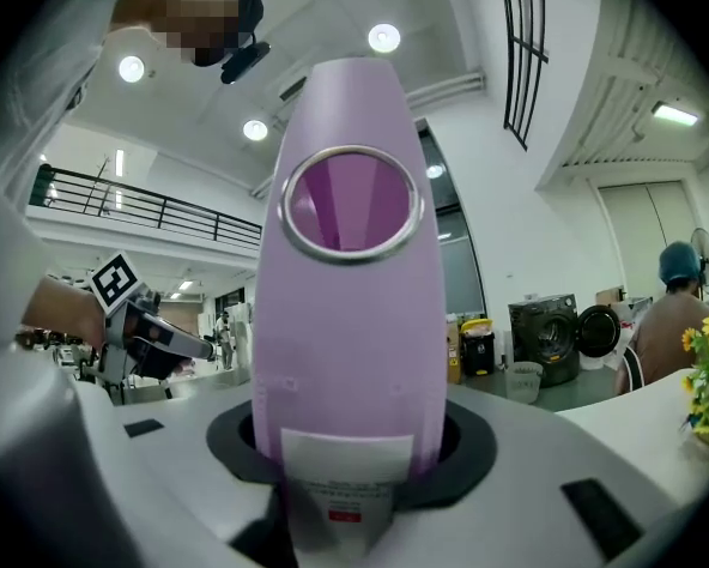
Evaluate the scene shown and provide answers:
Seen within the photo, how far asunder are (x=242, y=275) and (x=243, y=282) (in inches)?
20.02

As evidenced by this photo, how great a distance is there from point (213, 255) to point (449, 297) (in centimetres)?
468.2

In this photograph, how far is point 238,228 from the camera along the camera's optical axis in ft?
13.612

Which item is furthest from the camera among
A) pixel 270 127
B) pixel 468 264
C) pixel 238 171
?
pixel 238 171

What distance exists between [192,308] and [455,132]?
1054.9 cm

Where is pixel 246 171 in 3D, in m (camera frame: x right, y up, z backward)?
(-3.123, 3.258, -4.299)

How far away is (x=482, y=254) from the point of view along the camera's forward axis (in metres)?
2.219

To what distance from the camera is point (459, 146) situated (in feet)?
7.774

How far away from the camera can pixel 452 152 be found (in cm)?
244.3

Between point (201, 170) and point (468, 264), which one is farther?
point (201, 170)

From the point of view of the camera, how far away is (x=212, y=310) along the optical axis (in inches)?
260.47

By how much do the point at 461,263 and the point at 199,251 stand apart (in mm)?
4984

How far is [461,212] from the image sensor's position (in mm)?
2651

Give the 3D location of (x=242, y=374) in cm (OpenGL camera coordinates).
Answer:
(-234.1, -189.2, -319.2)

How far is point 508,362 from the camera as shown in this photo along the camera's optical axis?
183.4 centimetres

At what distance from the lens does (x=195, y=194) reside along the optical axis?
3.262 metres

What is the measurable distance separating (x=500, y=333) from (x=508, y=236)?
1327 mm

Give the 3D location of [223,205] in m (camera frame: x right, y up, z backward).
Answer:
(-3.370, 2.036, -3.855)

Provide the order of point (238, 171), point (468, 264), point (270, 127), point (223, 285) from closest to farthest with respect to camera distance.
point (468, 264) → point (270, 127) → point (238, 171) → point (223, 285)

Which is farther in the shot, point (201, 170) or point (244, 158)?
point (244, 158)

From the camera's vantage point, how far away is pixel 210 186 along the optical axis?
3.595 m

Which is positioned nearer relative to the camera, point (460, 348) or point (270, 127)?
point (460, 348)

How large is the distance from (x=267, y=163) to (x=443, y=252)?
531.2 centimetres
